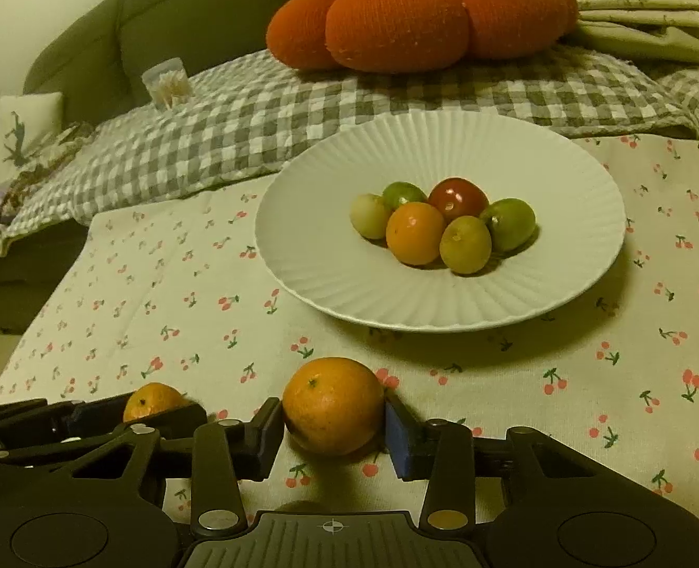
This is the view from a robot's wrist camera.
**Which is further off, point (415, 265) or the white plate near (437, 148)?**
The white plate near (437, 148).

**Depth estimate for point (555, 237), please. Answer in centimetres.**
Approx. 18.4 centimeters.

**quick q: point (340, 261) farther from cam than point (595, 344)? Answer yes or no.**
Yes.

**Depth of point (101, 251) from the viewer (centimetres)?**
Approx. 37.3 centimeters.

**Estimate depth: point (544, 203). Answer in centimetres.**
Approx. 20.8 centimeters.

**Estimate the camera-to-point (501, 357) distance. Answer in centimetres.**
Approx. 16.3 centimeters.

